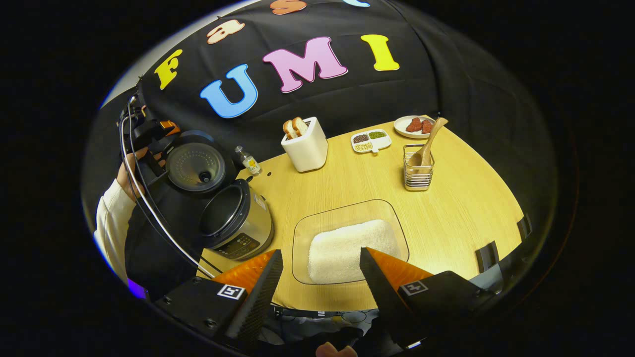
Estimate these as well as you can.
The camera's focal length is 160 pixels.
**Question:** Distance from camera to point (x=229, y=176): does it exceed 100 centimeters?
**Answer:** no

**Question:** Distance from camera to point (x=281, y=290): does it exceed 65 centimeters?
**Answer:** no

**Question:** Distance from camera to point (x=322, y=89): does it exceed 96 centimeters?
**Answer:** no

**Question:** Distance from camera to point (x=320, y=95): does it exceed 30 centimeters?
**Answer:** yes

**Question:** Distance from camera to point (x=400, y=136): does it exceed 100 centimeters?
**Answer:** no

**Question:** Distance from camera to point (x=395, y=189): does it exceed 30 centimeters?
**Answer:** yes

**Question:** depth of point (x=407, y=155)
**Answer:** 38.2 centimeters

